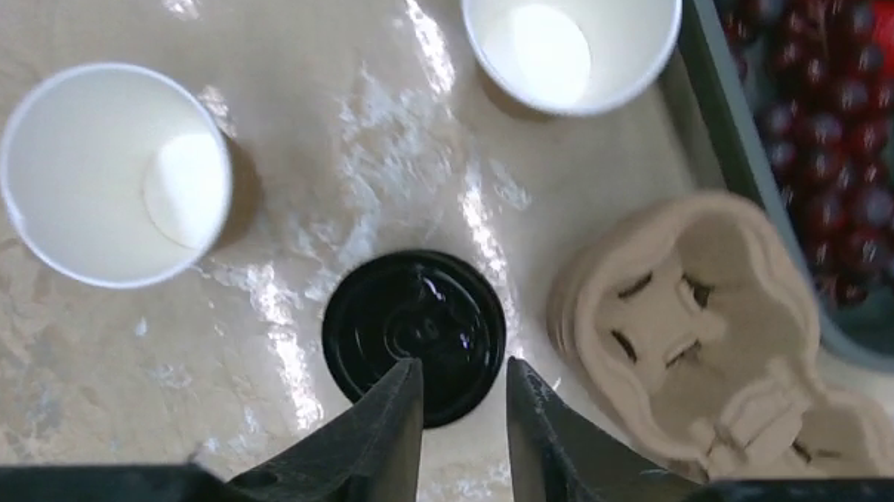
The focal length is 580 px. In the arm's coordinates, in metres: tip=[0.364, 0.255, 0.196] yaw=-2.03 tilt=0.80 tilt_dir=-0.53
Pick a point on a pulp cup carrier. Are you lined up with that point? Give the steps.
Pulp cup carrier: pixel (680, 336)
Going straight down, the gripper lands at: (443, 313)
Offset right in the picture ≈ 0.121 m
Offset up in the picture ≈ -0.012 m
Picture right, in the arm's axes = (cos(yaw), sin(yaw)) = (cos(-2.03), sin(-2.03)) = (-0.443, -0.896)
Picture up, in the arm's axes = (-sin(yaw), cos(yaw)) = (0.896, -0.443)
Move = offset right × picture right + offset up × picture up = 0.121 × (-0.443, -0.896) + (-0.012) × (0.896, -0.443) = (-0.064, -0.103) m
Goal = tip + move = (0.364, 0.255) + (-0.064, -0.103) = (0.300, 0.152) m
Distance to move = √((-0.064)² + (-0.103)²) = 0.121 m
Lined up (within 0.02 m)? 0.121 ≥ 0.02, so no
